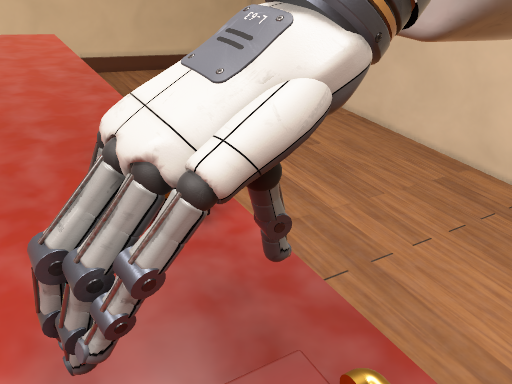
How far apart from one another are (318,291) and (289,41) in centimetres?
20.3

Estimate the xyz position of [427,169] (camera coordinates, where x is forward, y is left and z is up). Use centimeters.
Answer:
(246.7, -96.9, 12.7)

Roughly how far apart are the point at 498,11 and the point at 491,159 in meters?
2.247

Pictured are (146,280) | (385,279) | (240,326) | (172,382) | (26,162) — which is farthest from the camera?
(385,279)

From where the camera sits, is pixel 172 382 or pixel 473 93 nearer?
pixel 172 382

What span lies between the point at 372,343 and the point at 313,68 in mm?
191

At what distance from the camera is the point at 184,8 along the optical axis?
3.783 metres

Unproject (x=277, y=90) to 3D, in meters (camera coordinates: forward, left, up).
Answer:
(0.157, -0.008, 0.036)

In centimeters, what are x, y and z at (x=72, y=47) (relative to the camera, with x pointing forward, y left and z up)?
(344.2, 144.7, 113.9)

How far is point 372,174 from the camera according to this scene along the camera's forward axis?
92.10 inches

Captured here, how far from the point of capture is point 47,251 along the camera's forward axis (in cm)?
16.4

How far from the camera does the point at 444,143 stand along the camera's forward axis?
268.1 cm

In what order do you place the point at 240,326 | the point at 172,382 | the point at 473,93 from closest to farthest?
the point at 172,382 < the point at 240,326 < the point at 473,93

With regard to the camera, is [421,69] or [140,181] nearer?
[140,181]

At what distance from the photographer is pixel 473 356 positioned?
4.220 feet

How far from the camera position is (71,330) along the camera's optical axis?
166 millimetres

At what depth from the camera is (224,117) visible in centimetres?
15.4

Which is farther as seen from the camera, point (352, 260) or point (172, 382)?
point (352, 260)

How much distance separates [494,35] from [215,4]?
12.309ft

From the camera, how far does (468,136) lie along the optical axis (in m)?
2.541

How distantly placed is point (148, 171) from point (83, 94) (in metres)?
0.567

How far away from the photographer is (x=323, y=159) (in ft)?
8.054

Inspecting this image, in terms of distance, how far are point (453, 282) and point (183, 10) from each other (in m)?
3.205
